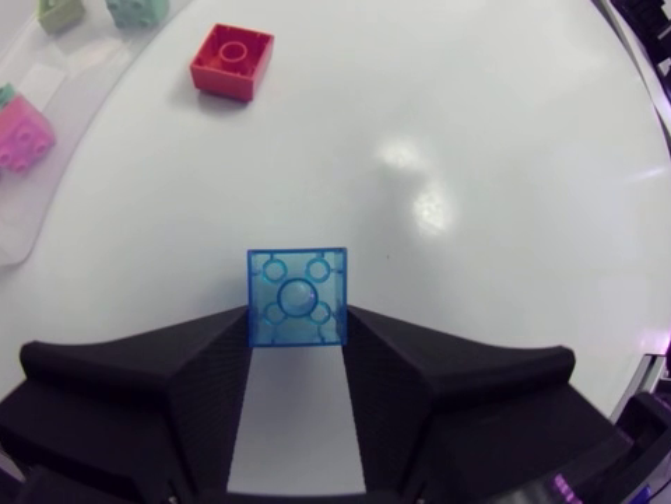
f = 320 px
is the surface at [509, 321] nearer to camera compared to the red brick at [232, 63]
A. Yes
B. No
B
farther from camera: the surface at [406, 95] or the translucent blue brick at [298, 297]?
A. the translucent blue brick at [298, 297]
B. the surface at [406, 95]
B
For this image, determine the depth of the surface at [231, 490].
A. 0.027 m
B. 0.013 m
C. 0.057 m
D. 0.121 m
D
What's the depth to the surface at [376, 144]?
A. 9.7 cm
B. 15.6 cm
B
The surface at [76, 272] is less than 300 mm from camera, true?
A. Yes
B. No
A
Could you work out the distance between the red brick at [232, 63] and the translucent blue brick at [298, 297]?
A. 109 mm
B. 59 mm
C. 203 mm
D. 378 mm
A
